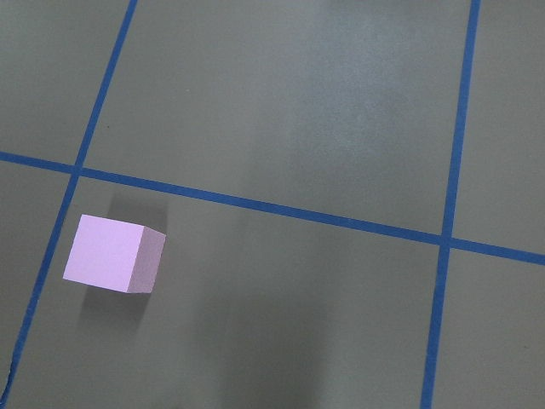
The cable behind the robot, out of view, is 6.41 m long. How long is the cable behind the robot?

The cable behind the robot is 6.41 m long.

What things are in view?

A pink block, blue lines and a grey surface.

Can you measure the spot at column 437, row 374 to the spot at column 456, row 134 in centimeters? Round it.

24 cm

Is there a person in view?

No, there is no person in view.

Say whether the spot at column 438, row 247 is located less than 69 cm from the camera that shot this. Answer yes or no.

Yes

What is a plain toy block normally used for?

It is normally used for stacking and building.

